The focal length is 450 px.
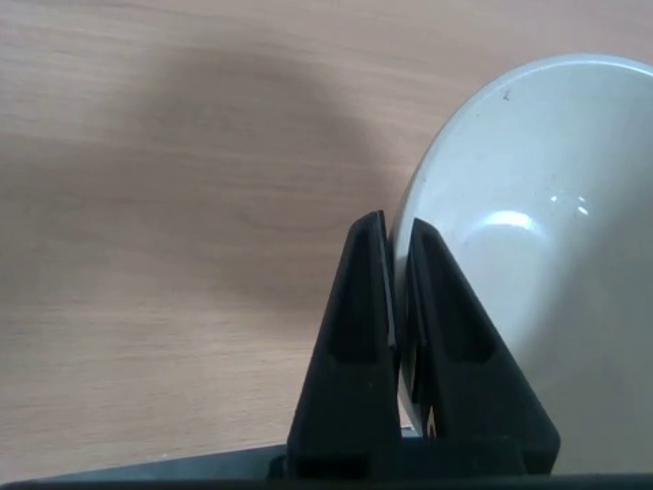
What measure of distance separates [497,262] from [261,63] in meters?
0.167

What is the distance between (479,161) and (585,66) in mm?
40

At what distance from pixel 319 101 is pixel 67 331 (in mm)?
165

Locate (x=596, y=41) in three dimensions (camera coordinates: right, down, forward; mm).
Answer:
(244, -184, 380)

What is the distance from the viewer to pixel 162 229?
19.6 cm

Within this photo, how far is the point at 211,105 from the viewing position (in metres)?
0.226

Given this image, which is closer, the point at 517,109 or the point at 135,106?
the point at 517,109

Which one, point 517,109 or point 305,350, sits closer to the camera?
point 517,109

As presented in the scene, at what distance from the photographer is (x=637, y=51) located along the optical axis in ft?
1.319

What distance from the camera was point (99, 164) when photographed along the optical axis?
0.198m

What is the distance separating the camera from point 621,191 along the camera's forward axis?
15.3cm

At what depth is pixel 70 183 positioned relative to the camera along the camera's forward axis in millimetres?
191

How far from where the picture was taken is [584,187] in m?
0.156

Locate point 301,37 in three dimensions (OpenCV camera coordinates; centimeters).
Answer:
(-1.4, -12.1, 26.1)

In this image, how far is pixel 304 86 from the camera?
0.249m

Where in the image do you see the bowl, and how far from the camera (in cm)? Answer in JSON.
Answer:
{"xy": [621, 259], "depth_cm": 16.1}

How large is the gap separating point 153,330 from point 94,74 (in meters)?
0.122
